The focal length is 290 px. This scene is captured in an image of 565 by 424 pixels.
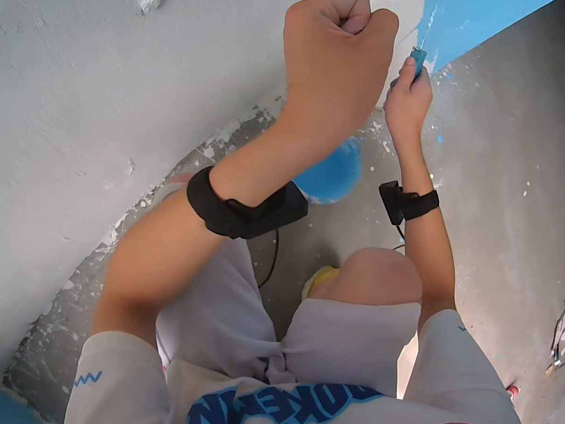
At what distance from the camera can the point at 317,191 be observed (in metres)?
0.600

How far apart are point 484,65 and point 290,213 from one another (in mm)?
1246

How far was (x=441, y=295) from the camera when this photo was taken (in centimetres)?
36.6

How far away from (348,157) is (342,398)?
18.95 inches

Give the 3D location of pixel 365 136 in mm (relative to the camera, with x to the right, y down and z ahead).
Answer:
(228, -208, 751)

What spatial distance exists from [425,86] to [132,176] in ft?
1.593

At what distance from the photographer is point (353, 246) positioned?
0.737 metres

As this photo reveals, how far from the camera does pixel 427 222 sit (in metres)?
0.379

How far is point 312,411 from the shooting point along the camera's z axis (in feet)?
0.841

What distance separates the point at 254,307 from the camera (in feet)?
1.111

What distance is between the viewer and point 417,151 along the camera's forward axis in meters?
0.368

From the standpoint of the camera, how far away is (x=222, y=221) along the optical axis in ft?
0.672

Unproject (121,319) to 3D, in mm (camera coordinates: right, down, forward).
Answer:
(-154, 103, 229)

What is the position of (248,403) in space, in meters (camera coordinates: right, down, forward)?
(-0.038, 0.196, 0.246)

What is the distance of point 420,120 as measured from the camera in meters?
0.357
